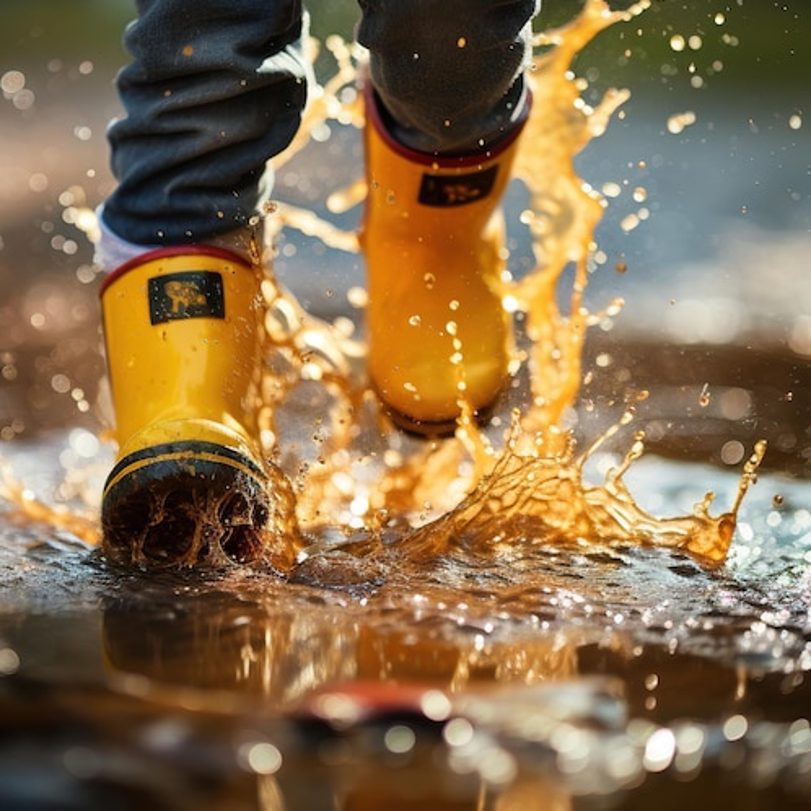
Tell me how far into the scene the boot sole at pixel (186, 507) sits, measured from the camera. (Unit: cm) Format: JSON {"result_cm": 112.1}
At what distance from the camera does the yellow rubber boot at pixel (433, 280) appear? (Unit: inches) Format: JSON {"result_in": 50.6}
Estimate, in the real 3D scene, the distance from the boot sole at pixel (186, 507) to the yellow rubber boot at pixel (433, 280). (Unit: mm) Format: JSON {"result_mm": 232}
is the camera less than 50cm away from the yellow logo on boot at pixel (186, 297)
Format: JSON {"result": false}
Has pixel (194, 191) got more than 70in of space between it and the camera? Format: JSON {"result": false}
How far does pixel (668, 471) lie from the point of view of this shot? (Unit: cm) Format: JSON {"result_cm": 136.3}
